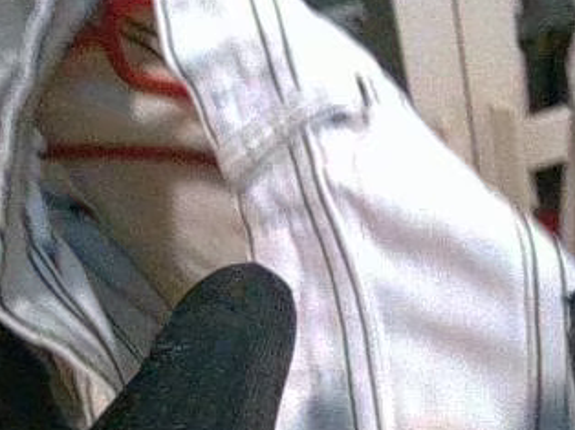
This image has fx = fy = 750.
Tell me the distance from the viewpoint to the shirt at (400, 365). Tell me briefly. The range from the camera to the shirt at (400, 365) is 140 mm.
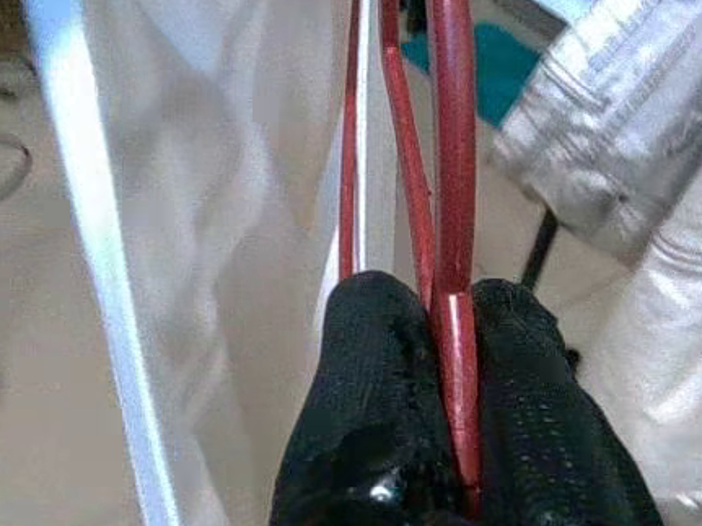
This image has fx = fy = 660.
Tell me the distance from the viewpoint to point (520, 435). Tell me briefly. The range from the camera to point (520, 435) is 62 mm.
